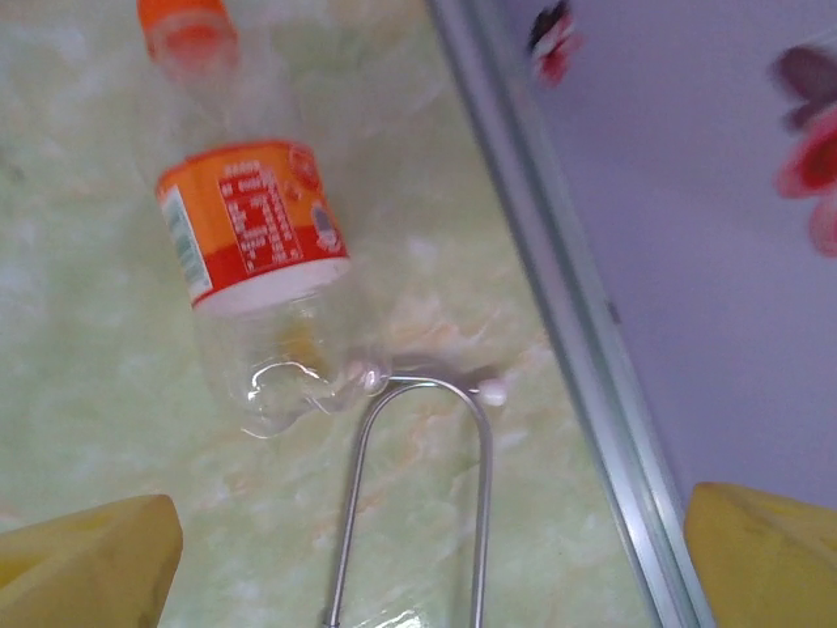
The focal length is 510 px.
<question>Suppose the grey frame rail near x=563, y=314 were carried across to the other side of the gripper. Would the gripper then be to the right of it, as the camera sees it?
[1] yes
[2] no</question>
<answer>1</answer>
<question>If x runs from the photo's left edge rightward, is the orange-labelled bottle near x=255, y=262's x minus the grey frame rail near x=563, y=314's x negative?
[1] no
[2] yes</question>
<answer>2</answer>
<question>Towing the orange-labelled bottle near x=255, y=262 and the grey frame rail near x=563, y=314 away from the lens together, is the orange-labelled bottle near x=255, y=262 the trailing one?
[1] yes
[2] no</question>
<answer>1</answer>
